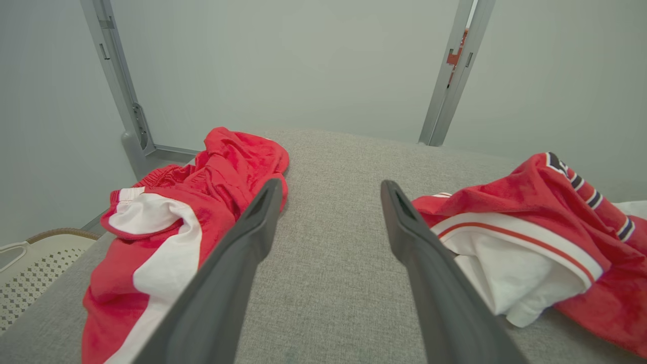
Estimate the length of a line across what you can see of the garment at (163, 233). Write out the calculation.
Physical span ≈ 26.0 cm
Edges: (87, 311), (259, 137)
Span in the image = sqrt((259 - 87)^2 + (311 - 137)^2) = 245 px
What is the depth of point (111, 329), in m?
0.151
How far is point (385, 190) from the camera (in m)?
0.099
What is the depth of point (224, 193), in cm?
21.8
